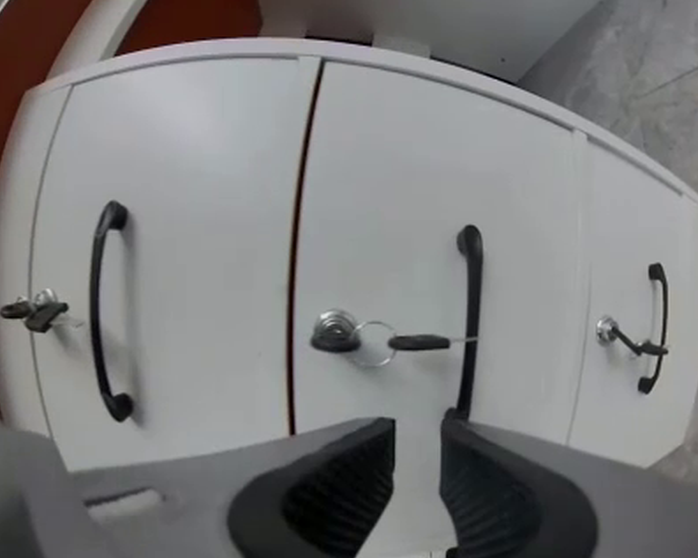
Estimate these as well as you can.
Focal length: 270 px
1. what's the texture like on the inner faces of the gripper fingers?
they're black and ridged.
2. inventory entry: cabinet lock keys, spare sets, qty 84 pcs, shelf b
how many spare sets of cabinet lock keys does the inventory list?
it lists 84 pcs.
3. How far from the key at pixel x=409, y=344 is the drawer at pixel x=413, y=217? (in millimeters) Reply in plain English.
It comes to 64 millimetres.
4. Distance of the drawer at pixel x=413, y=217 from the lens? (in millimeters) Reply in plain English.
Estimated at 132 millimetres.
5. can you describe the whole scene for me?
a grey gripper with black pads is facing a white cabinet unit with three front panels, each with a black handle and a lock with keys hanging from it. there's a grey mottled surface at the top right and some reddish-brown areas at the top left. the view is curved like it's from a wide-angle lens.
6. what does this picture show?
a gripper in front of white locked panels with black handles and keys left in the locks.
